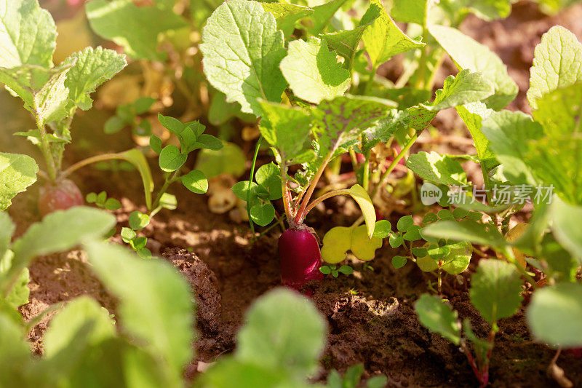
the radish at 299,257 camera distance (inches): 13.1
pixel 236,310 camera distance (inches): 13.4
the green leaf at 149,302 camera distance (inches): 8.9
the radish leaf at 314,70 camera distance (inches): 12.5
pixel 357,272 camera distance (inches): 13.9
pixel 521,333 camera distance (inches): 12.2
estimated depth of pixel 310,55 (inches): 12.5
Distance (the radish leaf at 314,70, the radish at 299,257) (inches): 3.8
